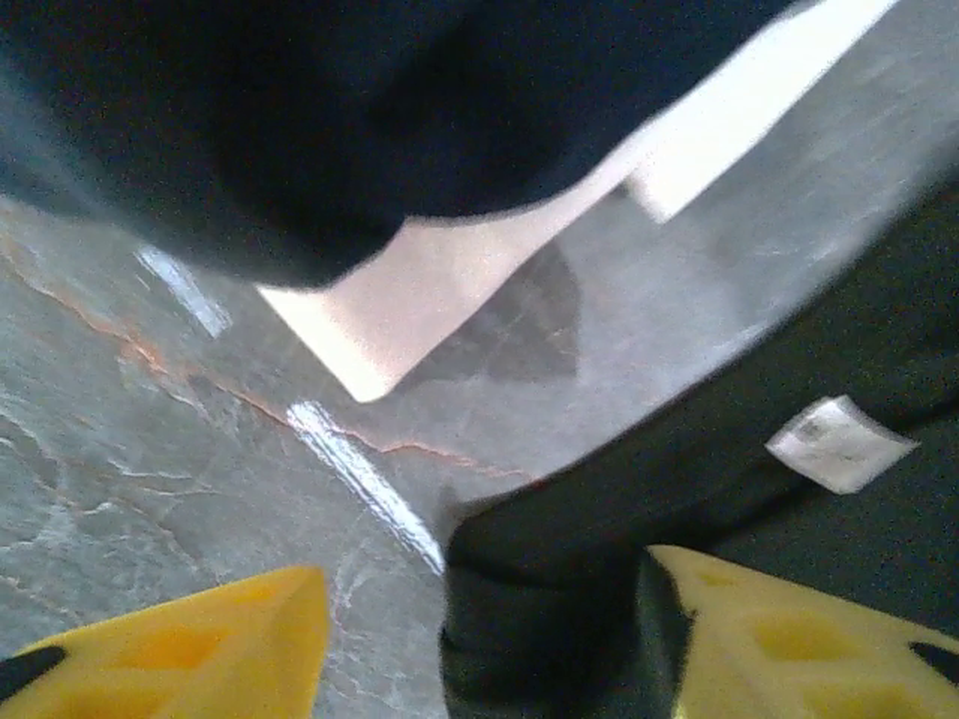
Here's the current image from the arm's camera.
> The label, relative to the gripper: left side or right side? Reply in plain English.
Pretty sure it's right.
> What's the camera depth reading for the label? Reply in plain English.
The depth is 5.4 inches.
